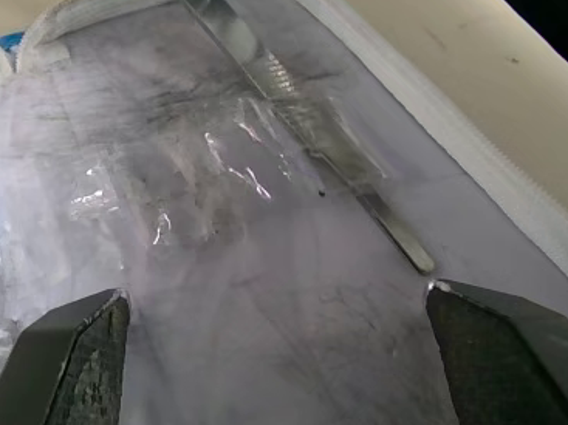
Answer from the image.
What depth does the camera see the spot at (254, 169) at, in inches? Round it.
5 inches.
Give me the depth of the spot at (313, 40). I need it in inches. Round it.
7 inches.
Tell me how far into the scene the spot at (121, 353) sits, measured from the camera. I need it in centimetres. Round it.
9 centimetres.
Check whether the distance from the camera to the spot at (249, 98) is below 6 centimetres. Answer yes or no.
No.
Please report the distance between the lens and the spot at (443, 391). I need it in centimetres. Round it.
10 centimetres.
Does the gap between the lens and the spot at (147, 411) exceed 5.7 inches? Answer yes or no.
No.
